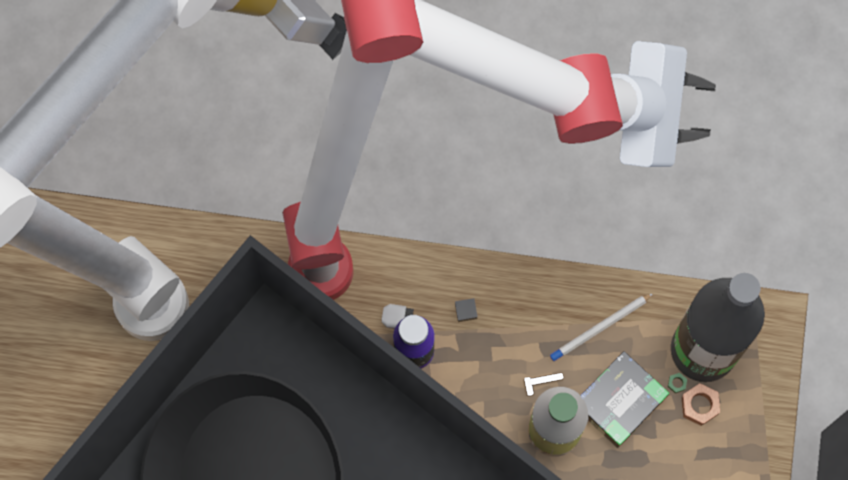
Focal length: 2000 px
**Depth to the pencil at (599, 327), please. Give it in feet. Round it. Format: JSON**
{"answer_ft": 7}

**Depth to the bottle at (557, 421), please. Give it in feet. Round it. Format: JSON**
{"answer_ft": 7}

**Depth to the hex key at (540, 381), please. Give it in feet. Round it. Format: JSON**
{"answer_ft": 7}

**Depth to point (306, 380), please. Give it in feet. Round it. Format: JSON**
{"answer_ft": 7}

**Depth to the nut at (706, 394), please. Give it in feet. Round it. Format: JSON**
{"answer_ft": 7}

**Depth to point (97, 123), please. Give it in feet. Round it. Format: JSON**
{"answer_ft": 11}

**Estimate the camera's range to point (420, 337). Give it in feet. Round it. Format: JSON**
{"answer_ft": 7}

